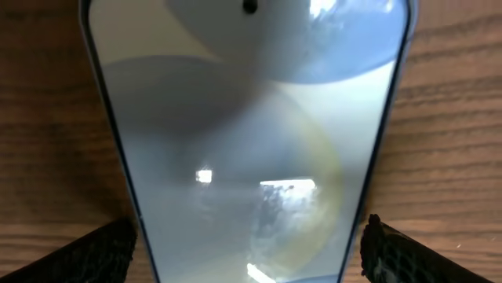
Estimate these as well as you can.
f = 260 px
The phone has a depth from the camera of sixty-two millimetres.
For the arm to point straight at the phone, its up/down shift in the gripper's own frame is fifty-eight millimetres up.
